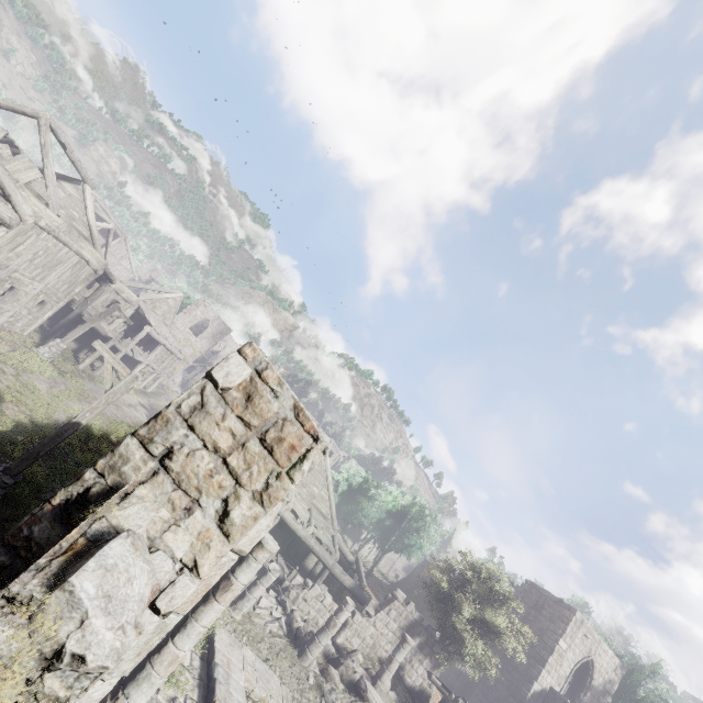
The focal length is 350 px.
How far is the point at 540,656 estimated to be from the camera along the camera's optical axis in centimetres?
2238

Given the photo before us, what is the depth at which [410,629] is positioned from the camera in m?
18.4

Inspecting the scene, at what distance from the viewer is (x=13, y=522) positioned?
29.6ft

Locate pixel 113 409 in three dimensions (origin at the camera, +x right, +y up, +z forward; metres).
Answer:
(-15.31, -3.71, 22.62)

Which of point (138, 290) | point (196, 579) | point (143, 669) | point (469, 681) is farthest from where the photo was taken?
point (138, 290)

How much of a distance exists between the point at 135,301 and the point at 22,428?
17.5 metres

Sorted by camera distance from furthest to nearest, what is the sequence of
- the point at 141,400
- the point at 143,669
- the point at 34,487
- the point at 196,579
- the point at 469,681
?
the point at 141,400, the point at 469,681, the point at 34,487, the point at 143,669, the point at 196,579

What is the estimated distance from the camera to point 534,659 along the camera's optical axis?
22484mm

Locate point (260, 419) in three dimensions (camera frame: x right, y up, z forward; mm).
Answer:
(-823, -613, 3191)

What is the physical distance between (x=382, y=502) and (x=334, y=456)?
26.6 feet

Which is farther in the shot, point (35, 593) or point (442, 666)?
point (442, 666)

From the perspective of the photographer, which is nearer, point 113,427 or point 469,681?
point 113,427

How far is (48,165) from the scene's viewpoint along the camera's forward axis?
55.2 feet

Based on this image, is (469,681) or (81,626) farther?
(469,681)

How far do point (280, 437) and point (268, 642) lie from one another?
15.0 m

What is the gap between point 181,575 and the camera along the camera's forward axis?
9.44ft

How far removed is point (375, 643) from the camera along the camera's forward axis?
17703 millimetres

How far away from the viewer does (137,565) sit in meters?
2.25

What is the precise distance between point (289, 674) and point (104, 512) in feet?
48.7

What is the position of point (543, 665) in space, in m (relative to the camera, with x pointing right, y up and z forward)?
(11.96, -19.57, 21.94)

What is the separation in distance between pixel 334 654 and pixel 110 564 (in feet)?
61.2

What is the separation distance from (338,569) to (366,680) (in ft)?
18.4

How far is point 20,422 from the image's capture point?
12.7 m
